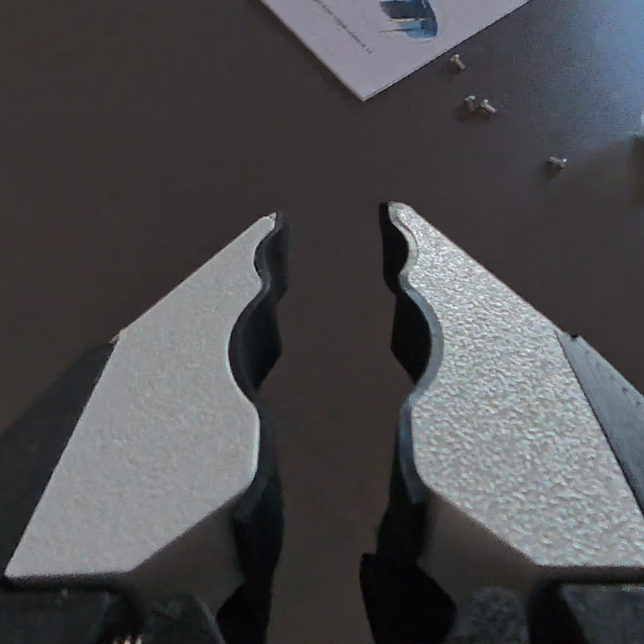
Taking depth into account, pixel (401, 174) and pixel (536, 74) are 0.102 m apart.
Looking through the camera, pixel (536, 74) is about 0.294 m away.
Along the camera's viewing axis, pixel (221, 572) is 0.075 m out.
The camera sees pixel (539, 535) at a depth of 0.068 m.
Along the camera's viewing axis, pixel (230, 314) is 0.101 m out.
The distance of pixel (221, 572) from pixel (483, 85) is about 0.268 m.
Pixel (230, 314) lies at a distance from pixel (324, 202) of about 0.151 m.
